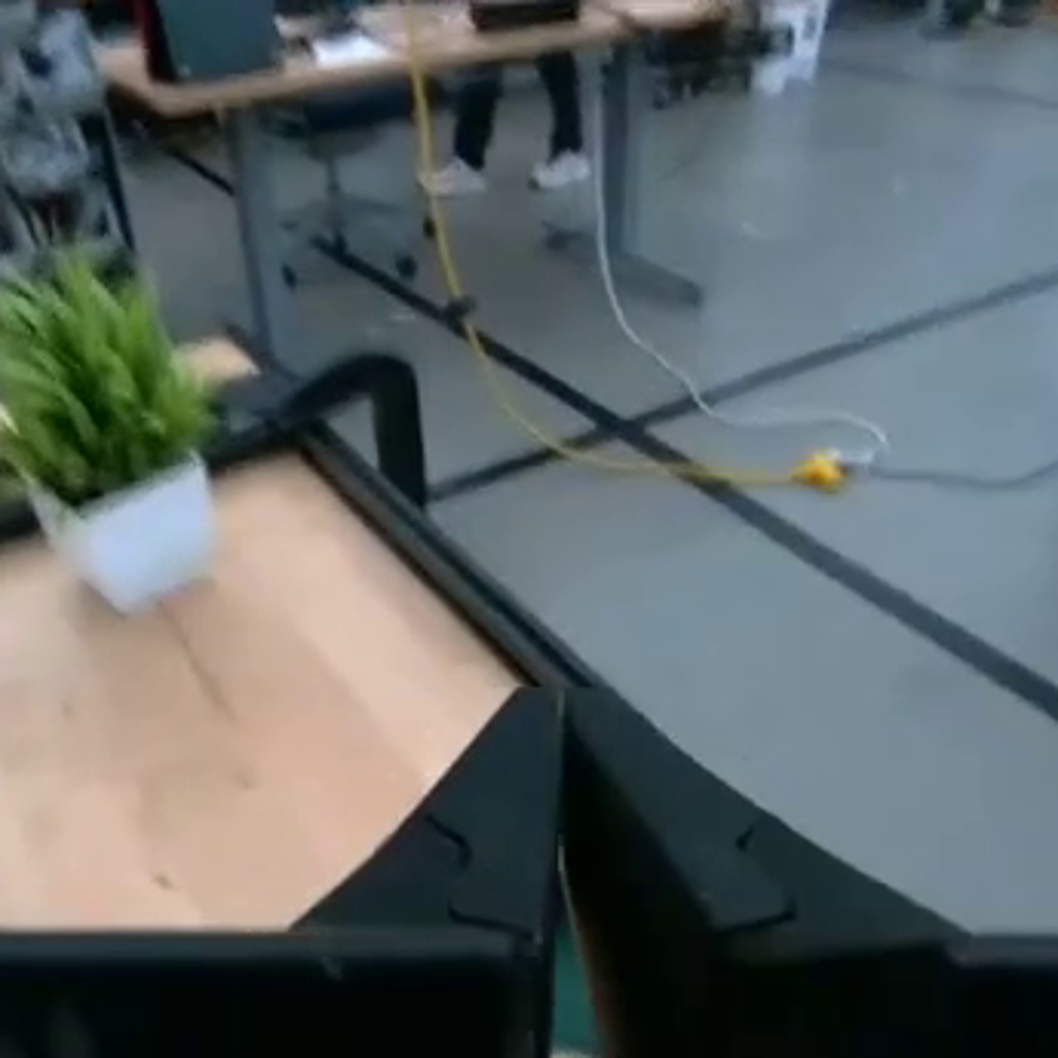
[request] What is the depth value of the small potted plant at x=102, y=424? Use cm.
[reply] The small potted plant at x=102, y=424 sits 43.5 cm from the camera.
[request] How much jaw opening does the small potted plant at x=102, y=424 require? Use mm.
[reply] From the image, the width of the small potted plant at x=102, y=424 is estimated at 86 mm.
